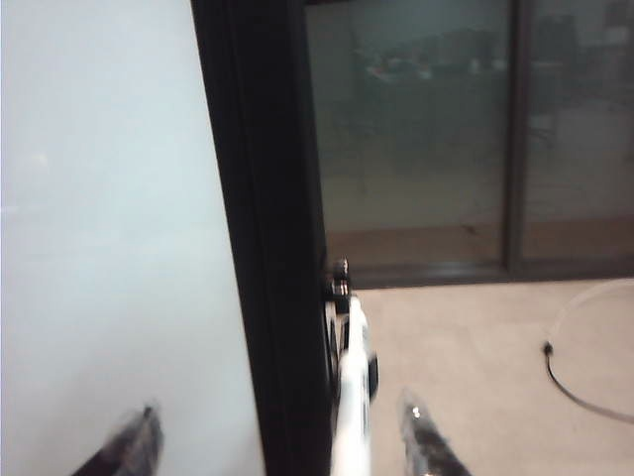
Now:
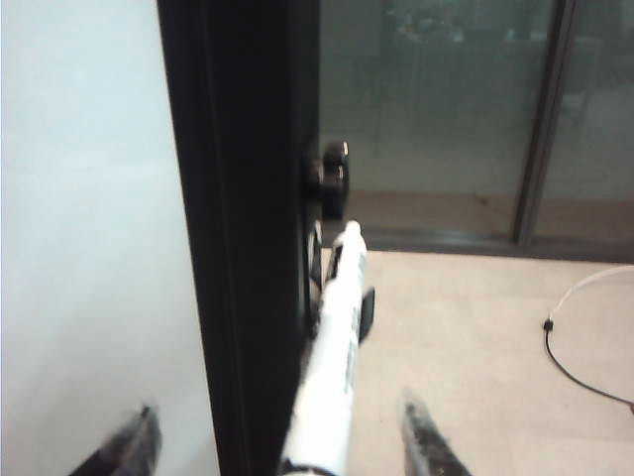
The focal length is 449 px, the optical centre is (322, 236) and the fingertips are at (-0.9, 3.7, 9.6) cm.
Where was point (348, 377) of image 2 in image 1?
[365, 430]
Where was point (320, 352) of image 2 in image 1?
[343, 413]
